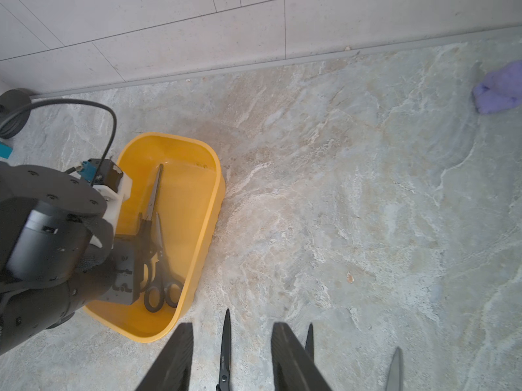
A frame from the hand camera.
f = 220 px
Q: Is the slim black-handled steel scissors @ x=163, y=281 still farther away than 300 mm along the line the tool tip is pointing?
A: No.
Q: Quick one: is the slim black-handled steel scissors @ x=163, y=281 leftward of the tool tip?
A: Yes.
